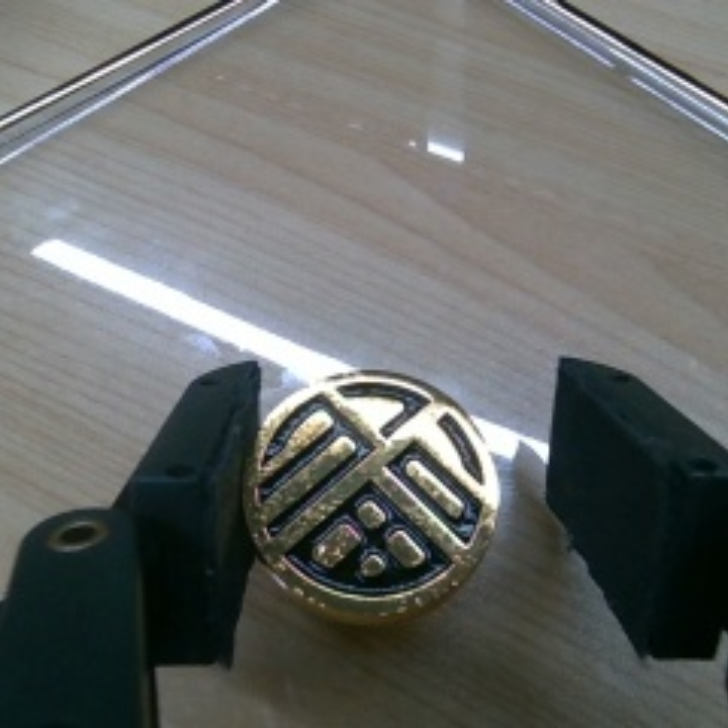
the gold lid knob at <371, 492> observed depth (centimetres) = 8.2
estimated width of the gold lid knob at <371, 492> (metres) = 0.030
